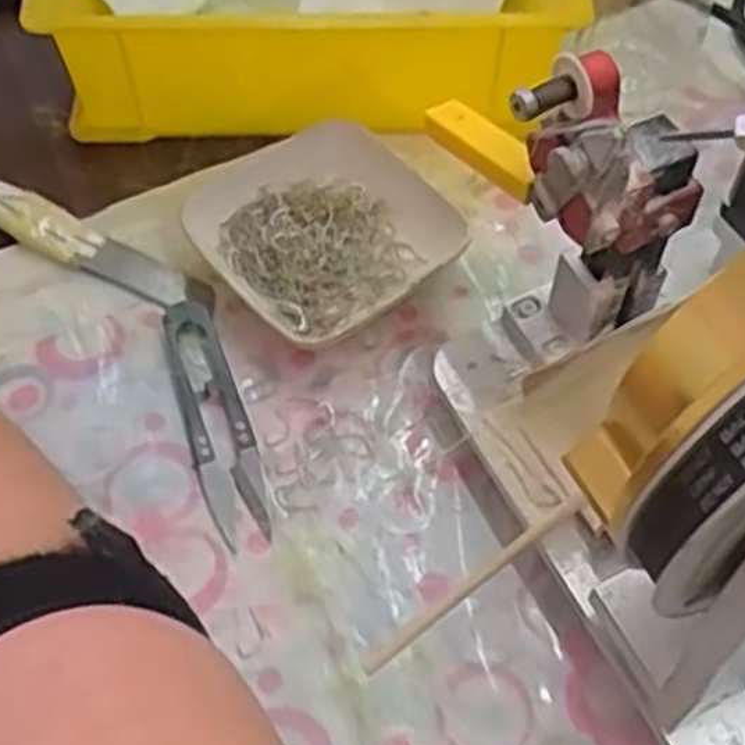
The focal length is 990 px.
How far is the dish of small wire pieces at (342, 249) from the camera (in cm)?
42.6
